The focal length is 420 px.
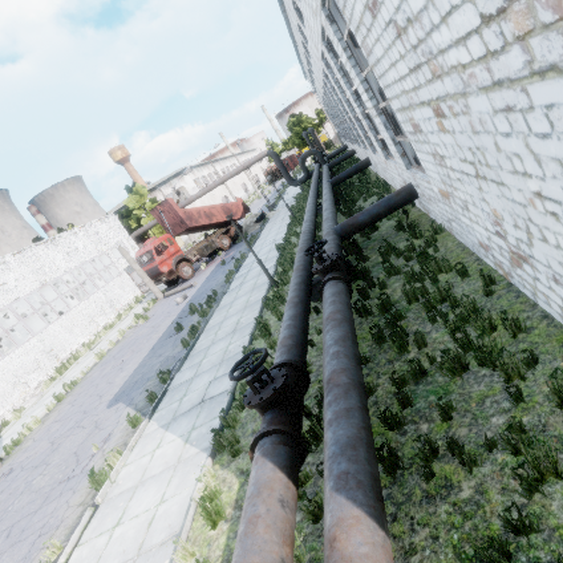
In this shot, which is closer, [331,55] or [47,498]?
[47,498]

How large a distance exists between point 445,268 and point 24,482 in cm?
1381

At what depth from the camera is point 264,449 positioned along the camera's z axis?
541 cm

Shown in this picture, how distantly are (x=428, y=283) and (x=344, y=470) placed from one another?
616cm

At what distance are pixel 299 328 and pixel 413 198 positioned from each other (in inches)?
281

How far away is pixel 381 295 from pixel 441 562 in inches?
232

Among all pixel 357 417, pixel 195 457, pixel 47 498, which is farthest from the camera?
pixel 47 498

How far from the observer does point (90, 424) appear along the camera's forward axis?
50.4 feet

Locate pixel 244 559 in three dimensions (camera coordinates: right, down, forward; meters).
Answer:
(-0.30, 2.51, 4.12)

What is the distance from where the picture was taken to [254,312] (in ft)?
51.0

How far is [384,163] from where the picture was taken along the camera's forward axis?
18.3 m

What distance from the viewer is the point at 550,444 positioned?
430 centimetres

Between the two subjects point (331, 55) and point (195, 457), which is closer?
point (195, 457)

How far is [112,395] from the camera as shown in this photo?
17.0m

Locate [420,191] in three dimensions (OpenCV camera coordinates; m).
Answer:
(4.26, -2.75, 12.37)

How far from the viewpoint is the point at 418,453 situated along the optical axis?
5.28 metres

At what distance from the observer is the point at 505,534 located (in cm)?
412

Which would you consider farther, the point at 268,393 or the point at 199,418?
the point at 199,418

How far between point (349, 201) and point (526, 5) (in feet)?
66.3

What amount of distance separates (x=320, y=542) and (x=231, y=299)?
1436 centimetres

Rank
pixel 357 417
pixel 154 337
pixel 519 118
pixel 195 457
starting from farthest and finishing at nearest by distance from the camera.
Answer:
1. pixel 154 337
2. pixel 195 457
3. pixel 357 417
4. pixel 519 118

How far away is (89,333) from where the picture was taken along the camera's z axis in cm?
3281

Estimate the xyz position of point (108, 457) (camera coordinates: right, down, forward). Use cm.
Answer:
(-403, 412, 1095)
